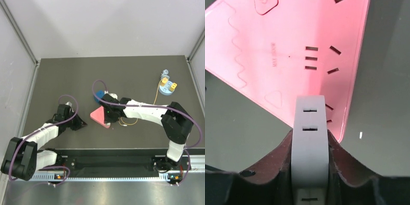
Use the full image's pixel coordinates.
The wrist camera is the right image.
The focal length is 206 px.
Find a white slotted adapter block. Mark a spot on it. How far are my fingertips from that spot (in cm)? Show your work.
Where the fingertips would meet: pixel (311, 133), depth ≈ 14.9 cm
White slotted adapter block: pixel (310, 150), depth ≈ 9.5 cm
Forward = object depth - fingertip depth = 9.5 - 14.9 = -5.4 cm
Right of the fingertips ≈ 0.1 cm
Down from the fingertips ≈ 0.1 cm
Total distance = sqrt(forward^2 + right^2 + down^2) = sqrt((-5.4)^2 + 0.1^2 + 0.1^2) = 5.4 cm
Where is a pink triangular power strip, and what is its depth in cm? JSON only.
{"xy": [285, 35], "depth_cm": 12.2}
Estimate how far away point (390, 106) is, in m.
0.169
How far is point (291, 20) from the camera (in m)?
0.117
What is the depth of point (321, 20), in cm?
11.6
